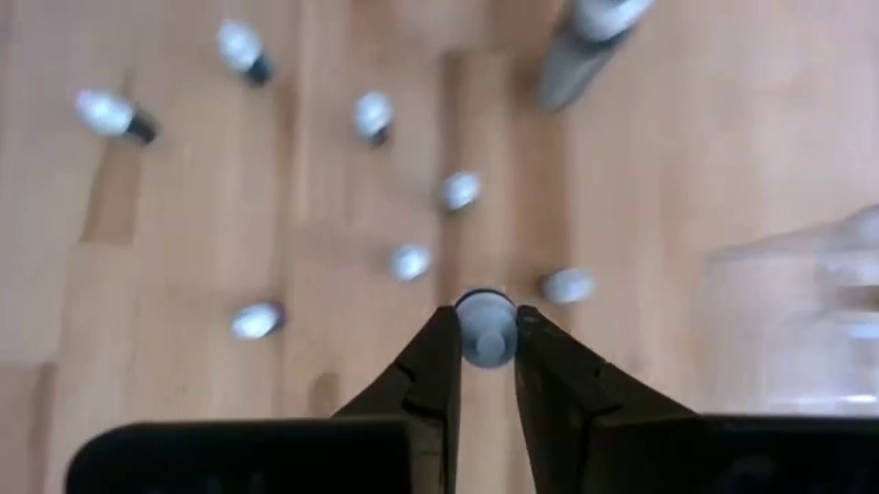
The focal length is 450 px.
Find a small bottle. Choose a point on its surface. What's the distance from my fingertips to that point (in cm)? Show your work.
Where the fingertips would meet: pixel (490, 323), depth ≈ 10.9 cm
Small bottle: pixel (111, 115), depth ≈ 23.8 cm
Forward = object depth − fingertip depth = 23.8 − 10.9 = 12.9 cm
Right of the fingertips ≈ -19.2 cm
Down from the fingertips ≈ -9.0 cm
Straight-line distance = √(forward² + right² + down²) = √(12.9² + (-19.2)² + (-9.0)²) = 24.8 cm
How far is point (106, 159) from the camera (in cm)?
26.9
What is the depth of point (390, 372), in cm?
7.2
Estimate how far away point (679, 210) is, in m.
0.290
